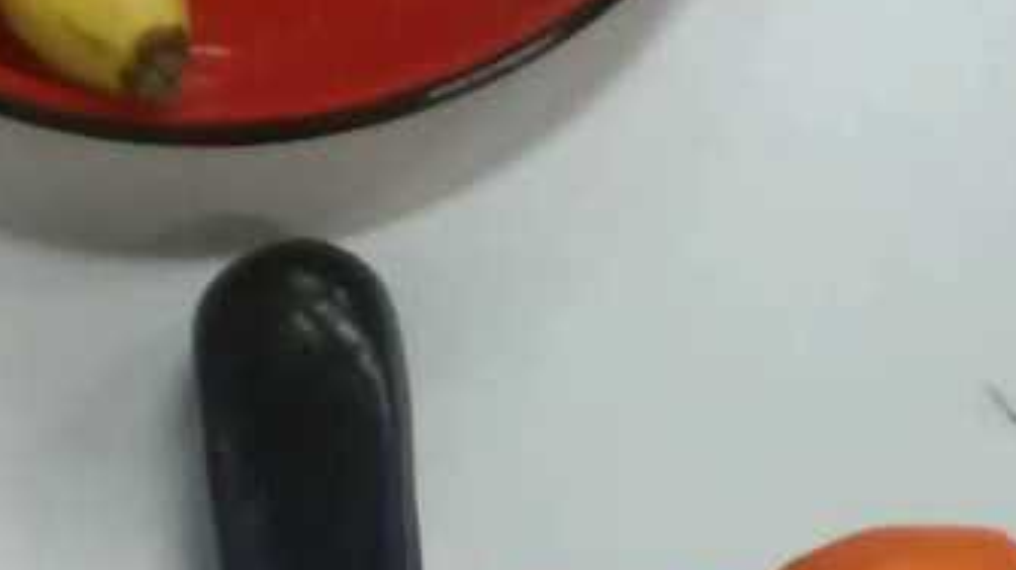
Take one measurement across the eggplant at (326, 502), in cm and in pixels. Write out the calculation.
Actual size ≈ 3.9 cm
Edges: (209, 516), (414, 493)
Size in the image = √((414 - 209)² + (516 - 493)²) = 206 px
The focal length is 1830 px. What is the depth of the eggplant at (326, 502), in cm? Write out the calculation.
Depth = focal length × actual size / size in the image = 1830 × 3.9 / 206 = 34.6 cm
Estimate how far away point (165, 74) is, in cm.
34.7
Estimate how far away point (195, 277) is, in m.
0.376
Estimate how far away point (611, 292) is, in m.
0.378
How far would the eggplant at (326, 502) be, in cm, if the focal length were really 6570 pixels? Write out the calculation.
Depth = focal length × actual size / size in the image = 6570 × 3.9 / 206 = 124.4 cm
